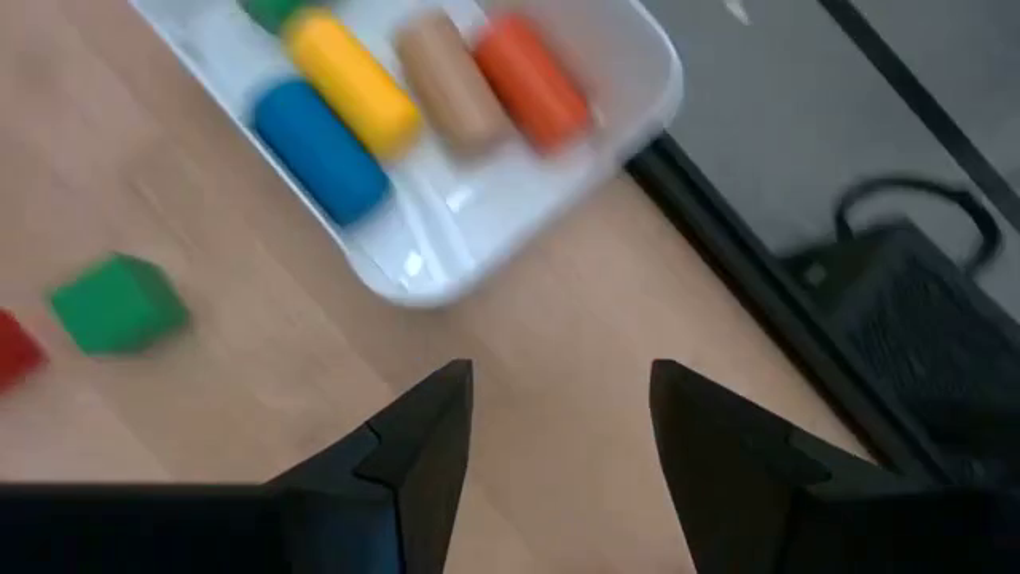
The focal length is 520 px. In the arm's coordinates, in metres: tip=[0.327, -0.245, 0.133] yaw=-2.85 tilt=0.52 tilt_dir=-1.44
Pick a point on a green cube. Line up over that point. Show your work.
Green cube: at (117, 303)
Spot straight below the gripper: (506, 375)
Offset right in the image ≈ -0.157 m
Offset up in the image ≈ 0.026 m
Image right, in the arm's axes = (cos(yaw), sin(yaw)) = (cos(-2.85), sin(-2.85)) = (-0.958, -0.287)
Image up, in the arm's axes = (-sin(yaw), cos(yaw)) = (0.287, -0.958)
Move = offset right × image right + offset up × image up = -0.157 × (-0.958, -0.287) + 0.026 × (0.287, -0.958) = (0.158, 0.020) m
New position = tip + move = (0.327, -0.245) + (0.158, 0.020) = (0.485, -0.225) m
Distance to move = √(0.158² + 0.020²) = 0.159 m
Lined up before moving (within 0.02 m)? 0.159 ≥ 0.02, so no
